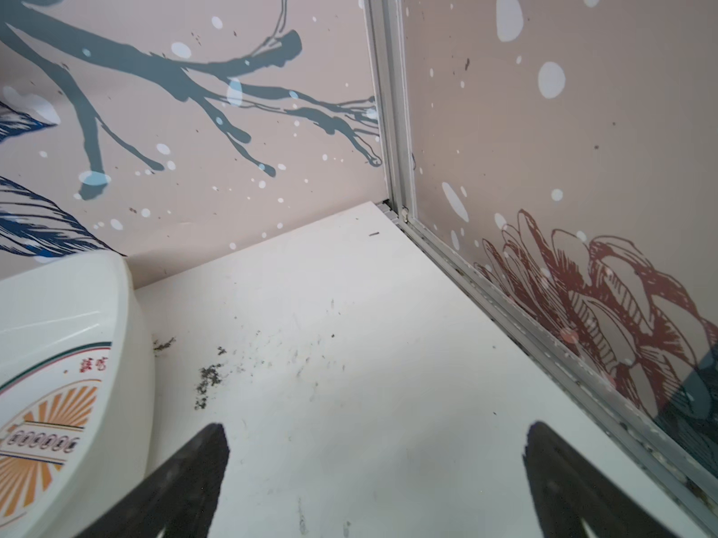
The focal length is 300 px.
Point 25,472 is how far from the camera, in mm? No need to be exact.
269 millimeters
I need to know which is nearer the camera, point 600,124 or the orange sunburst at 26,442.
Point 600,124
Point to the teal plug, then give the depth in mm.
Not in frame
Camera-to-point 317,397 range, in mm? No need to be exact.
278 millimeters
